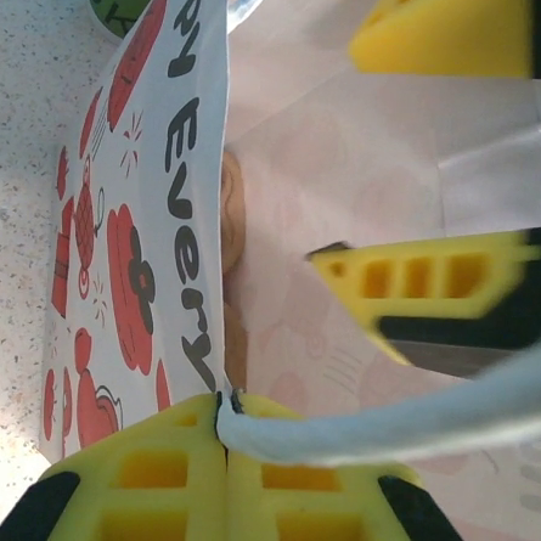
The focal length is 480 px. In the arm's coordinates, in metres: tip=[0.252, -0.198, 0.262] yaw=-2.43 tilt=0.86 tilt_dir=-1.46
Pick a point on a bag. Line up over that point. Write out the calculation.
Bag: at (114, 349)
Going straight down, the gripper lands at: (227, 422)
Offset right in the picture ≈ 0.006 m (measured parallel to the ground, though from here the point appears left of the landing spot)
Offset up in the picture ≈ 0.013 m
Picture right, in the arm's axes = (cos(yaw), sin(yaw)) = (cos(-2.43), sin(-2.43)) = (-0.757, -0.653)
Picture up, in the arm's axes = (-sin(yaw), cos(yaw)) = (0.653, -0.757)
Move = offset right × picture right + offset up × picture up = 0.006 × (-0.757, -0.653) + 0.013 × (0.653, -0.757) = (0.004, -0.014) m
Goal = tip + move = (0.252, -0.198) + (0.004, -0.014) = (0.256, -0.212) m
Length of the move = √(0.004² + (-0.014)²) = 0.015 m
Lined up to begin with (within 0.02 m)? 0.015 < 0.02, so yes
